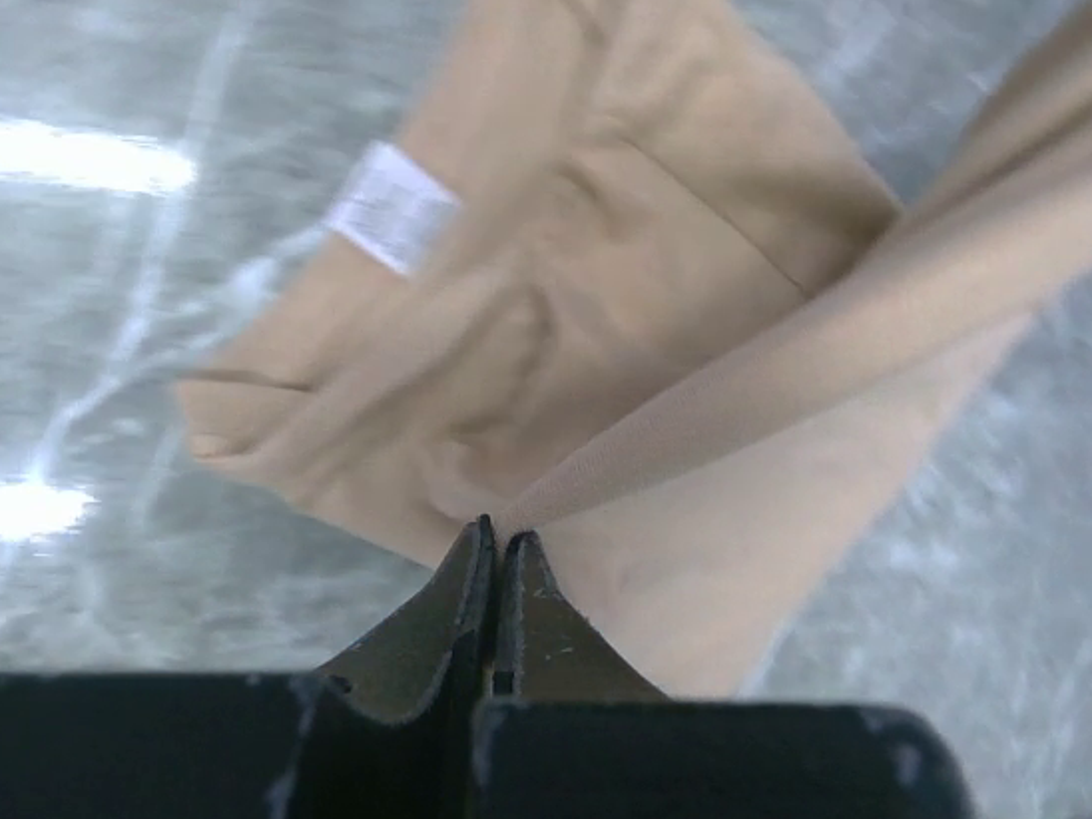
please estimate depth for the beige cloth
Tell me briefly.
About 0.285 m.

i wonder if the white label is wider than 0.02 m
yes

